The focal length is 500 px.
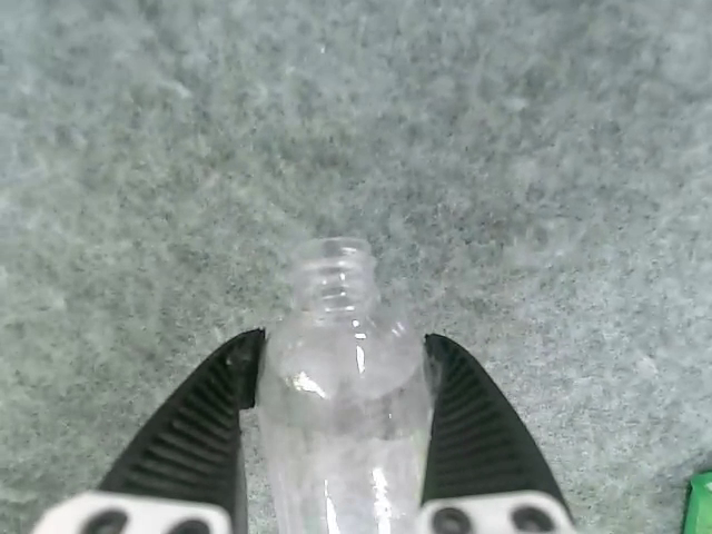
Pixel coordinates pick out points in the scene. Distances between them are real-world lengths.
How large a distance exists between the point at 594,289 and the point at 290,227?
0.316 feet

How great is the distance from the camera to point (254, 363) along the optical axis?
0.376 ft

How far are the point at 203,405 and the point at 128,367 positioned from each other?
0.065 metres

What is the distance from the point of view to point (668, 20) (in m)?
0.134

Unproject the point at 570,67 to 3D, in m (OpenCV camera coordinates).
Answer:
(0.055, -0.054, 0.135)

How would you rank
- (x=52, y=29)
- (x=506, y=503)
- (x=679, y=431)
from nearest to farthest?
(x=506, y=503) < (x=52, y=29) < (x=679, y=431)

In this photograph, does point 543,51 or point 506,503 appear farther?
point 543,51

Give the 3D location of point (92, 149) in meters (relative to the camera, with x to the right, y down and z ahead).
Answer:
(-0.070, -0.030, 0.128)

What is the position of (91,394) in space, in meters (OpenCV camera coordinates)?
(-0.082, 0.038, 0.150)

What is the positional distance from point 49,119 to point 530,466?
13.4 centimetres

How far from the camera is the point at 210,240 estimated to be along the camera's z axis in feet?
0.457

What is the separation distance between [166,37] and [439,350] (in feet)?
0.328

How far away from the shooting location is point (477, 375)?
107mm

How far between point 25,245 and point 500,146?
131 mm

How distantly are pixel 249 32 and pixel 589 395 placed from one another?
0.501 ft

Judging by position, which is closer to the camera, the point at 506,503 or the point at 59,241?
the point at 506,503

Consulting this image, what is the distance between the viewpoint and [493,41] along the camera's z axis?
0.429ft

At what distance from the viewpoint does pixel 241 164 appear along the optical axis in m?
0.134

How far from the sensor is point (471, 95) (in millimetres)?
134

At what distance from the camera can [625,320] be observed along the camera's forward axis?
0.163m

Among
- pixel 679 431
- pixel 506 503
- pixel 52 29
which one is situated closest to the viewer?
pixel 506 503

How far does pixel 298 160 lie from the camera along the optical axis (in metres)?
0.135

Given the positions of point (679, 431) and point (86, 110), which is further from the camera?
point (679, 431)
